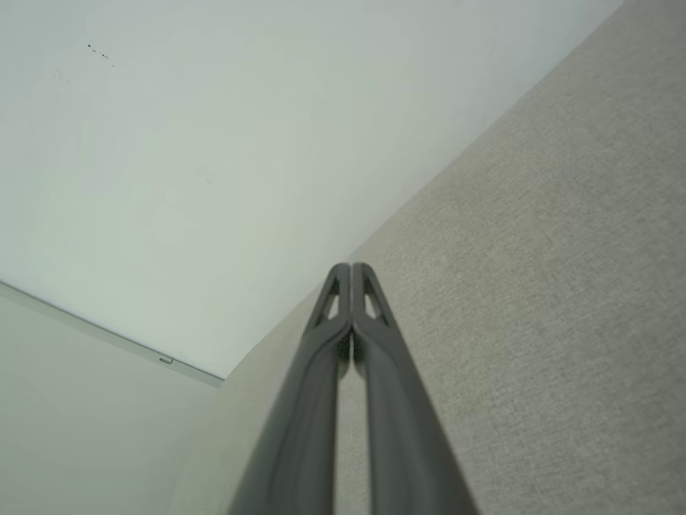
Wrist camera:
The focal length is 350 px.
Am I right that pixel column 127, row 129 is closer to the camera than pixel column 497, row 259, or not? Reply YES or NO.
NO

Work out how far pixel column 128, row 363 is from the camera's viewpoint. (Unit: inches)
40.0 inches

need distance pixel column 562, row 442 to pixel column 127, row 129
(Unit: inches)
29.9 inches

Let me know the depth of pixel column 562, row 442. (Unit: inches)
6.4 inches

